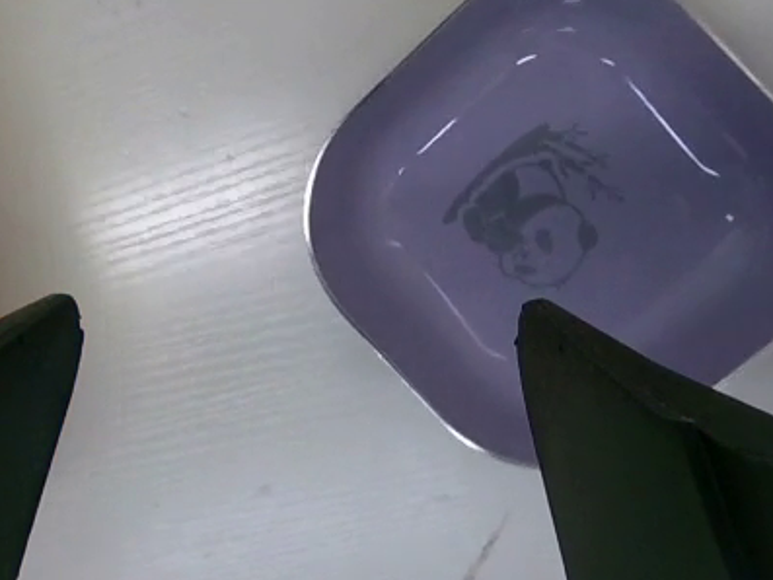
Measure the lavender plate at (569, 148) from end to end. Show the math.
True size ≈ 14.4 cm
Endpoints: (401, 373), (737, 63)
Apparent size = √((737 - 401)² + (373 - 63)²) = 457 px
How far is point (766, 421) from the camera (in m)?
0.087
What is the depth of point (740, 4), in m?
0.256
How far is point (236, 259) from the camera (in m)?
0.297
